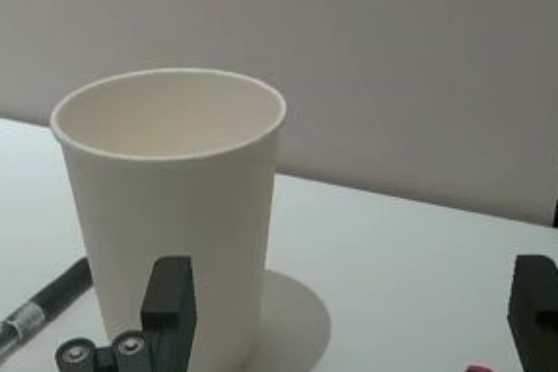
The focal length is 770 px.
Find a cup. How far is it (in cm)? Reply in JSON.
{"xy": [152, 137], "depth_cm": 33.0}
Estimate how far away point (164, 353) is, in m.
0.150
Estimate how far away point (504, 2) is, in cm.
39.7
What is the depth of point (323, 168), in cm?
47.7
